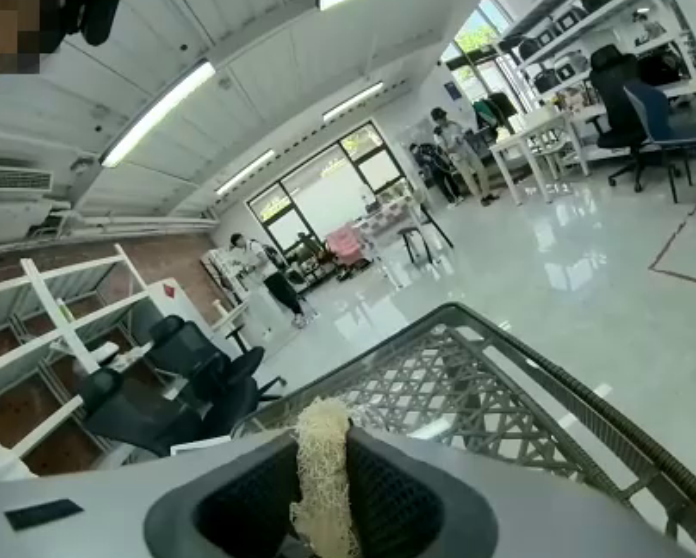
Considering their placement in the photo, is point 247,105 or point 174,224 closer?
point 247,105

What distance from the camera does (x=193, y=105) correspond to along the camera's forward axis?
2.257m

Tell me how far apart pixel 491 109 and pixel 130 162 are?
6979 mm

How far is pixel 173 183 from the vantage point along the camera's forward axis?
3.369 metres

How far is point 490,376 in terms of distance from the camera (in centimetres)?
33.3

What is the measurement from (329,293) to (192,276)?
238.5 centimetres

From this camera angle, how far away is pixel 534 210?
8.016ft

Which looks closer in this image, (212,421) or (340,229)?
(212,421)

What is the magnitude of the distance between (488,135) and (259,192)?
5.207m

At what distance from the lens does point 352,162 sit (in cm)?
475.3

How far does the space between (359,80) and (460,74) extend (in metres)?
3.296

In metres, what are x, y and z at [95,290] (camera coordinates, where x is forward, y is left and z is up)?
(1.993, 2.574, -0.068)

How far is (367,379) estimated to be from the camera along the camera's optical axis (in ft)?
1.630

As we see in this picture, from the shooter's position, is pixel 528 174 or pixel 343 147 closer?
pixel 528 174

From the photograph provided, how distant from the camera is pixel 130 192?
2721 mm

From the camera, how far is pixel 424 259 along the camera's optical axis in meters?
3.162

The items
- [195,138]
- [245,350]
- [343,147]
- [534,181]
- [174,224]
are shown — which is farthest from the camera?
[343,147]

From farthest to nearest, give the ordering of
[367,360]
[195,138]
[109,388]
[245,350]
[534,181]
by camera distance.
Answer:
[534,181] → [195,138] → [245,350] → [109,388] → [367,360]

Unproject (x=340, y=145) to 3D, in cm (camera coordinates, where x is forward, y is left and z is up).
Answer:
(469.0, 11.9, 252.5)

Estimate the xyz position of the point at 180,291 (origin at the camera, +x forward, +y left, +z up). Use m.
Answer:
(2.576, 1.869, -0.123)

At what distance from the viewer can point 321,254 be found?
4.939 meters

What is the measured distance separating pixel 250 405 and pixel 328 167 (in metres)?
4.462

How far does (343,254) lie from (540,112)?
329.8cm
